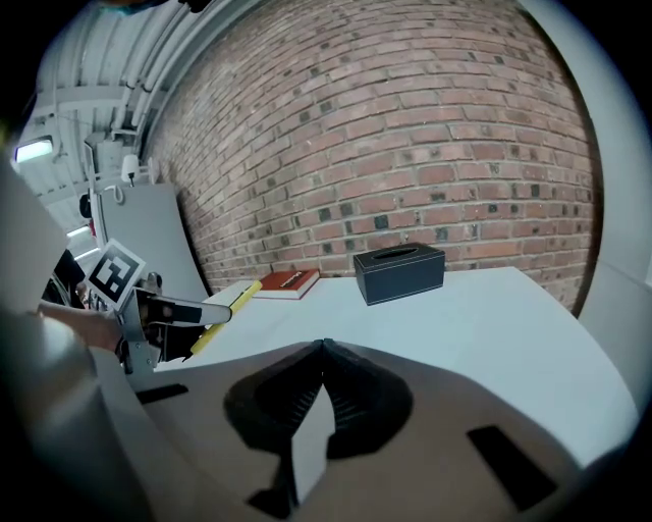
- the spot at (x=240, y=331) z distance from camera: 350 millimetres
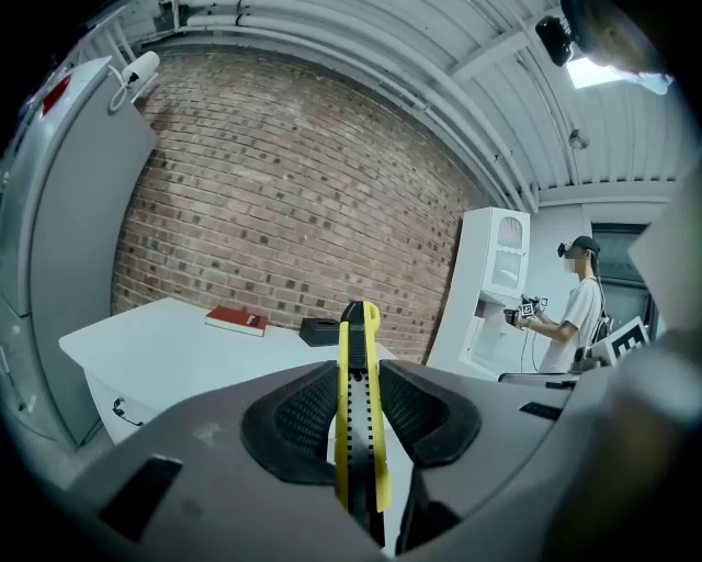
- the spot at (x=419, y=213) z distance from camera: 1067 millimetres
